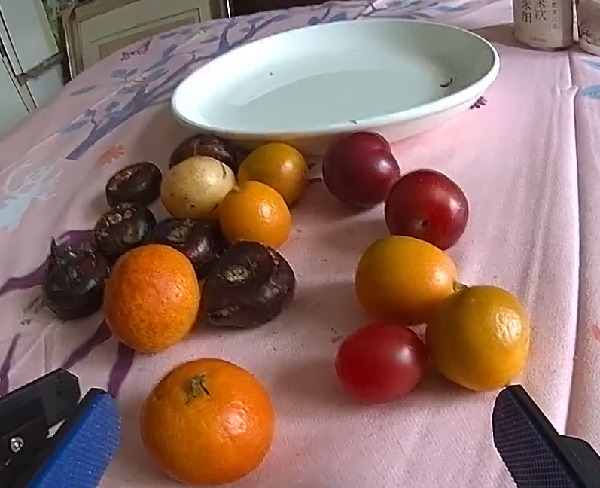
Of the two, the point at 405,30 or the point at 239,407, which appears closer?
the point at 239,407

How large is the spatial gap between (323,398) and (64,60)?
5.585ft

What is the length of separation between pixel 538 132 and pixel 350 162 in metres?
0.140

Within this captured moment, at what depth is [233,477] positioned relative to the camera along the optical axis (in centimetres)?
13.4

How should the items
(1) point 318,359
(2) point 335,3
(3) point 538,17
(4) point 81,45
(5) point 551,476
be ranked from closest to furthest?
1. (5) point 551,476
2. (1) point 318,359
3. (3) point 538,17
4. (2) point 335,3
5. (4) point 81,45

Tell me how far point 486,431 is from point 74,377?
0.468ft

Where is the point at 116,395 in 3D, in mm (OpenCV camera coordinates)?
(-81, 66, 186)

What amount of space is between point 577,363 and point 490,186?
0.399 ft

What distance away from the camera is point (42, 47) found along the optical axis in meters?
1.336

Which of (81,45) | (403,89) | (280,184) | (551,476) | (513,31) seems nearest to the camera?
(551,476)

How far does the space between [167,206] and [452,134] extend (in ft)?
0.608

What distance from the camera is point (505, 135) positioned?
278mm

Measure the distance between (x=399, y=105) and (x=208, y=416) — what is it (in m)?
0.262

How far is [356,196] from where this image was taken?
0.235 meters

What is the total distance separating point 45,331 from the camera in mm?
228

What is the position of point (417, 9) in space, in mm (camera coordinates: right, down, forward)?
(148, -300, 525)

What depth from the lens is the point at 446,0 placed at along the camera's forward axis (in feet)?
1.793

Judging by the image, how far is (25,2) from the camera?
121.8 centimetres

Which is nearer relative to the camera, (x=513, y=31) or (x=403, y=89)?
(x=403, y=89)

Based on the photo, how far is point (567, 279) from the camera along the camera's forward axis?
17.6cm

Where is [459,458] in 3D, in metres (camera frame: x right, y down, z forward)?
(0.051, 0.069, 0.132)

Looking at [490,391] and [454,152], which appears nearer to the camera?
[490,391]

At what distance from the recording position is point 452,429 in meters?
0.141
